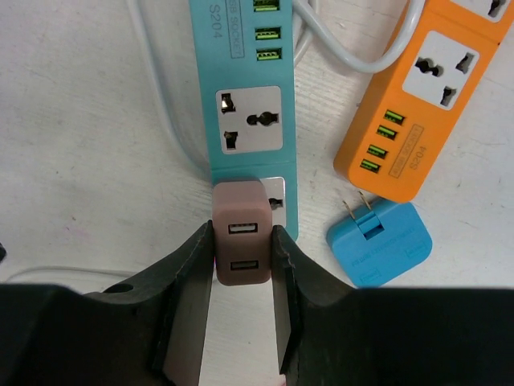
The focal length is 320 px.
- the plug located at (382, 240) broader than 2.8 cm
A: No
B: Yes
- B
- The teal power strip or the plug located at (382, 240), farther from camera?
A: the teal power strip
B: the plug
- B
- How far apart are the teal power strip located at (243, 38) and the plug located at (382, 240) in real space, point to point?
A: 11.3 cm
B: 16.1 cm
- B
